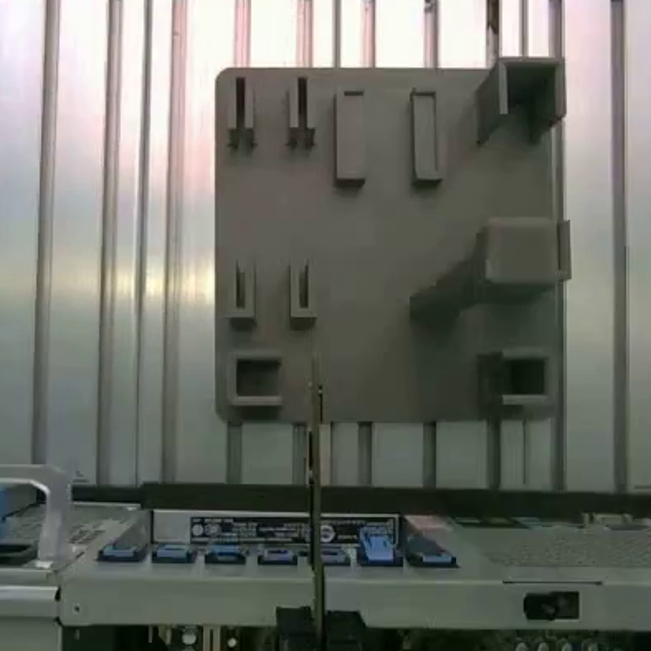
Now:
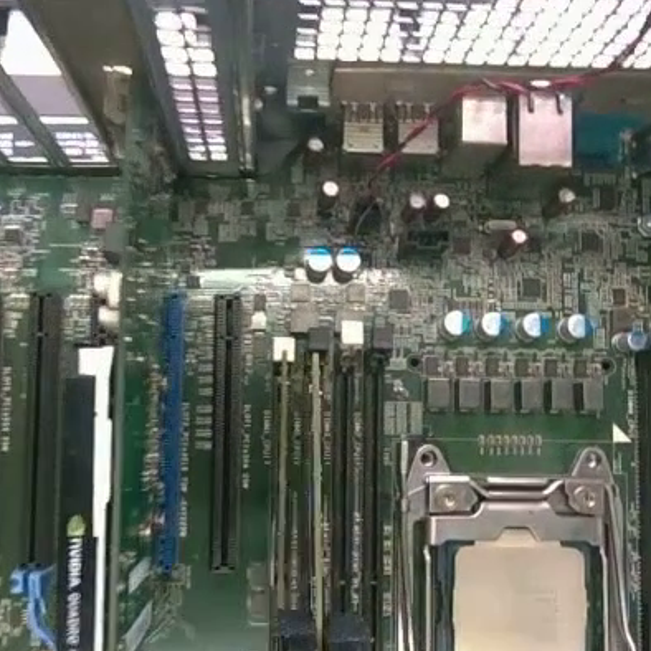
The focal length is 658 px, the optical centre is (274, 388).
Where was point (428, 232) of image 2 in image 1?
hidden
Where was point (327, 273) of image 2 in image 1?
hidden
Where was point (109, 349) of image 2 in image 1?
out of view
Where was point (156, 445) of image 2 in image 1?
out of view
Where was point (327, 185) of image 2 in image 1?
hidden
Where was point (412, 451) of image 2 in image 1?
out of view
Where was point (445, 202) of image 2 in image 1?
hidden
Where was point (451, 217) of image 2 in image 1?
hidden
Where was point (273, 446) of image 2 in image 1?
out of view
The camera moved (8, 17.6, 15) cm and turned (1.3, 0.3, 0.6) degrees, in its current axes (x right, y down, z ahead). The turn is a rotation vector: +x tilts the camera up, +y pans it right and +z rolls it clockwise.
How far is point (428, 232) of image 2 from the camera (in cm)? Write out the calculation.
Match in image 1: hidden, so can't triangulate
Depth by eye ≈ 21.9 cm
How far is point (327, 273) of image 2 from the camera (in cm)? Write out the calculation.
Match in image 1: hidden, so can't triangulate
Depth by eye ≈ 22.3 cm
